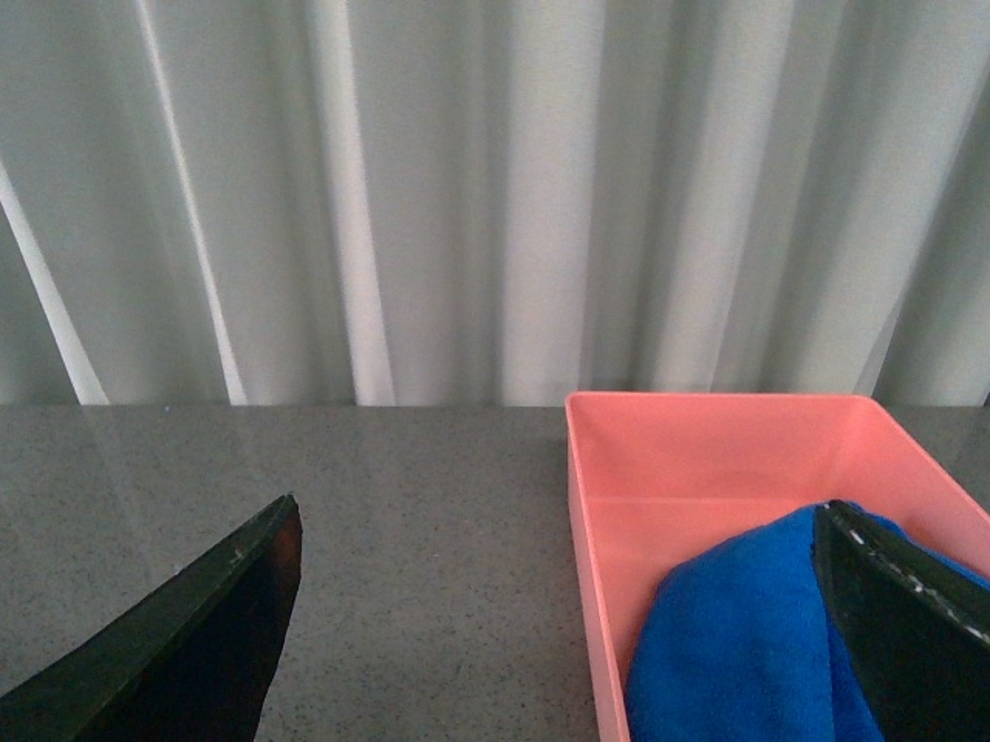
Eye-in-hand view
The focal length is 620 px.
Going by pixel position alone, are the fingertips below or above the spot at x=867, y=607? above
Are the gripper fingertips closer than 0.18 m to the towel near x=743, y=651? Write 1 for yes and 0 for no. 0
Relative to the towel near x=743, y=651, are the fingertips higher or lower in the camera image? higher
